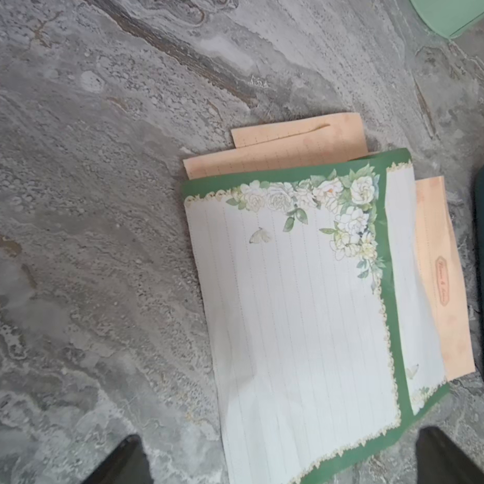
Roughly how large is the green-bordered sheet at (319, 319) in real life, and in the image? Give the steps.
True size ≈ 16.7 cm
Edges: (295, 168), (344, 468)
Size in the image = √((344 - 295)² + (468 - 168)²) = 304 px
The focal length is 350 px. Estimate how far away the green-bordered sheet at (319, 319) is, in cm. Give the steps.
Depth = focal length · true size / size in the image = 350 · 16.7 / 304 = 19.2 cm
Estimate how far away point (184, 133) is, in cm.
19.2
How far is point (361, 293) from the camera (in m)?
0.214
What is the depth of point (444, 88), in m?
0.324
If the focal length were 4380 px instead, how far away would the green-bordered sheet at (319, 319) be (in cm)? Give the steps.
Depth = focal length · true size / size in the image = 4380 · 16.7 / 304 = 240.6 cm
